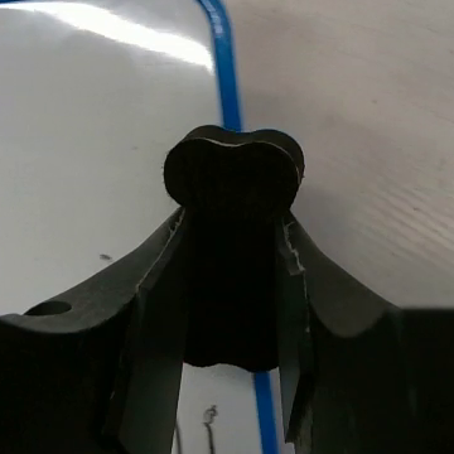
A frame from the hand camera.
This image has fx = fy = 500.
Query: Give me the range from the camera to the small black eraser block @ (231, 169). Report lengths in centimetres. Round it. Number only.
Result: 14
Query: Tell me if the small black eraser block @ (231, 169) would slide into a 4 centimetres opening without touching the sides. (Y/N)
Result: Y
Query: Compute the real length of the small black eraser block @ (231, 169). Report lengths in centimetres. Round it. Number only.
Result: 4
